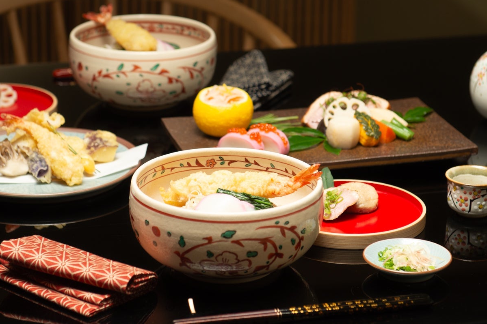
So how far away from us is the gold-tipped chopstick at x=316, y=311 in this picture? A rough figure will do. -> 1.2 meters
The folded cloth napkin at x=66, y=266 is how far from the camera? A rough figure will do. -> 1.2 meters
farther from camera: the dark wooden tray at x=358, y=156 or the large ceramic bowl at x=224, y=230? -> The dark wooden tray
